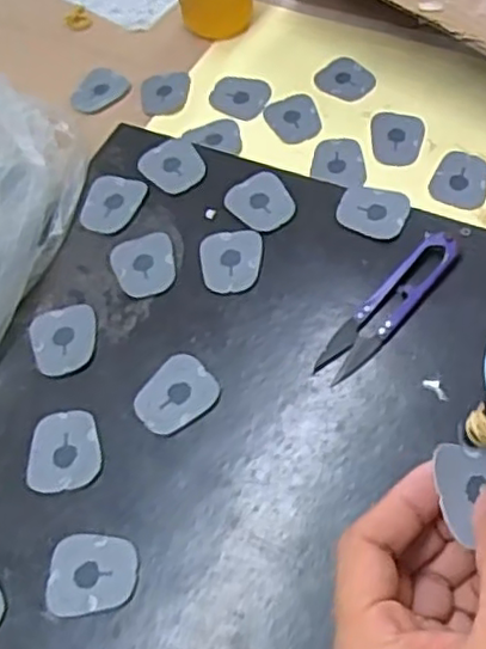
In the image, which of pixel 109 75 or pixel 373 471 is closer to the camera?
pixel 373 471

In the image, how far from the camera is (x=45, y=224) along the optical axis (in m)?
0.437

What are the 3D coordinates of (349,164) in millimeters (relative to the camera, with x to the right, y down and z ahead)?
(66, -99, 458)

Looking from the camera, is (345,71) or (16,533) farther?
(345,71)

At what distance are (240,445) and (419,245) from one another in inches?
5.46

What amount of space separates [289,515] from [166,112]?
0.288 meters

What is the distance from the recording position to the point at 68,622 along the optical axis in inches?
13.49

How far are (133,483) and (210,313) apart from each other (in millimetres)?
93

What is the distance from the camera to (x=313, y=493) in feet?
1.141

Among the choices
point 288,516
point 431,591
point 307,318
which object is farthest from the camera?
point 307,318

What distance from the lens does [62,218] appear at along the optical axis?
0.441 m

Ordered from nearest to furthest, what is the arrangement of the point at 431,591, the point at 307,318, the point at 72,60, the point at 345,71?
the point at 431,591 → the point at 307,318 → the point at 345,71 → the point at 72,60

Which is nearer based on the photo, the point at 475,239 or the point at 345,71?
the point at 475,239

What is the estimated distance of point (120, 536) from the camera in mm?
356

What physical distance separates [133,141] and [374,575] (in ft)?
1.078

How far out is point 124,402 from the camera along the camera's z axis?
386 millimetres

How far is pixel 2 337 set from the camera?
0.419 m

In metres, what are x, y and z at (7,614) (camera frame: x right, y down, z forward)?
(-0.099, 0.124, 0.349)

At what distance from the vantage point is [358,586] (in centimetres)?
21.7

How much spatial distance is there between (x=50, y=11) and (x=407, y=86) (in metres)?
0.280

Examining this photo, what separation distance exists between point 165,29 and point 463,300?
32.1cm

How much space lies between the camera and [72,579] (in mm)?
350

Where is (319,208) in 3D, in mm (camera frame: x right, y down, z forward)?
(44, -65, 420)
